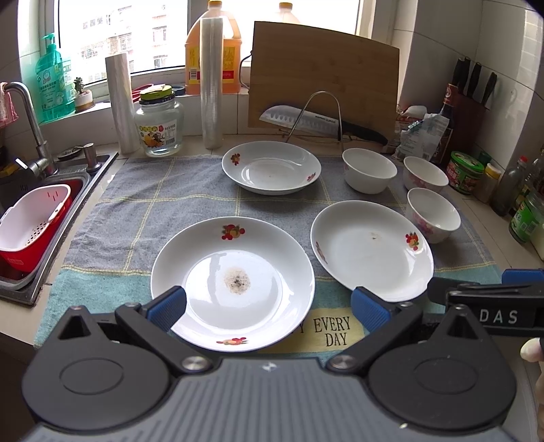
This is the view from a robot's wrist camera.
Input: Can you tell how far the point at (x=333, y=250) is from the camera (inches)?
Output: 13.4 inches
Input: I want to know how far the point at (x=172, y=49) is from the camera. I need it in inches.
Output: 21.9 inches
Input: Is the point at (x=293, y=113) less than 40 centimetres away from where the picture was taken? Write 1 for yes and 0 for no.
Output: 0
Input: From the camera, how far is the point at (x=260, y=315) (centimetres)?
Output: 26.4 centimetres
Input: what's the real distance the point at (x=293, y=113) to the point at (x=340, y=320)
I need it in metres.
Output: 0.420 metres
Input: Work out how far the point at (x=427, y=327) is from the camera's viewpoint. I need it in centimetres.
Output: 7.9 centimetres
